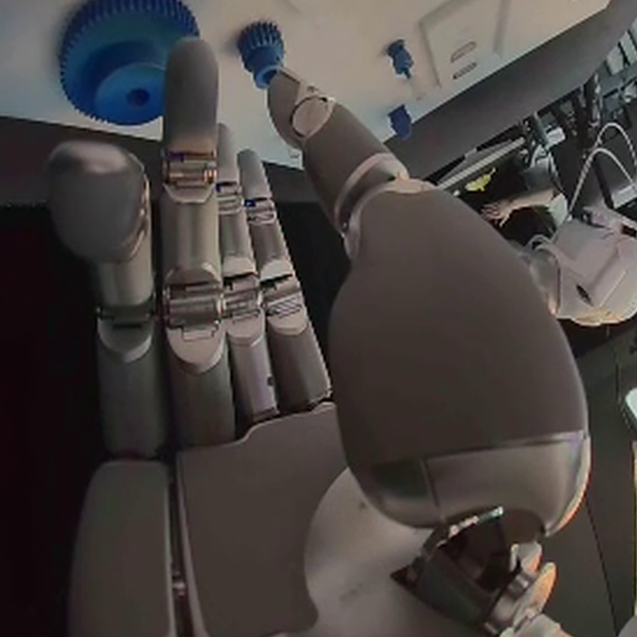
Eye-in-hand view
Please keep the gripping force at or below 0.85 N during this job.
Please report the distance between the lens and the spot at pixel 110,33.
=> The depth is 7.8 centimetres.
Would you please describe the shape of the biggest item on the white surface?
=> It is a round disc with teeth around its edge and a raised round hub.
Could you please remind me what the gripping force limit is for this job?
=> 0.85 N.
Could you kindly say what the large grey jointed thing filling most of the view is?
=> A robotic hand.
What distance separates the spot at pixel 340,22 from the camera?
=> Its depth is about 13.1 centimetres.
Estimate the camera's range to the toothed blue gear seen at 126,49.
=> 8.4 centimetres from the camera.
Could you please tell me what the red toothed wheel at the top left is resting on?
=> The toothed wheel is blue, not red; it's on a white surface.
